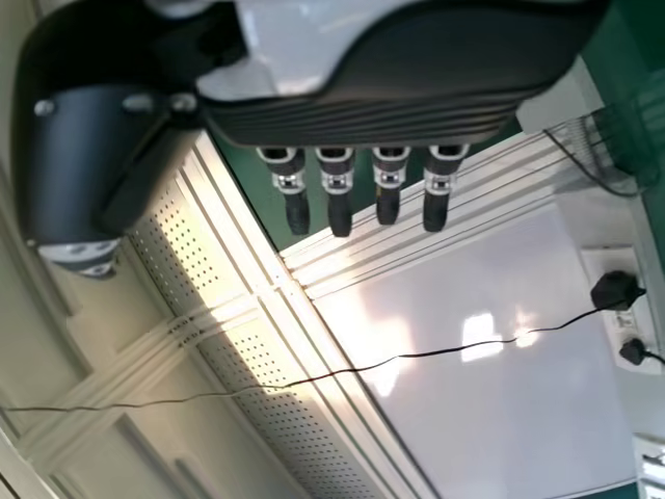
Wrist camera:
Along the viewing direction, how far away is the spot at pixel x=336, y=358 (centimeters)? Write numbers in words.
seventy-eight centimetres
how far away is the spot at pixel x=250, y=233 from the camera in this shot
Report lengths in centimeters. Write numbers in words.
seventy-four centimetres
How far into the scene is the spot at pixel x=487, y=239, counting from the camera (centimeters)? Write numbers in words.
sixty centimetres
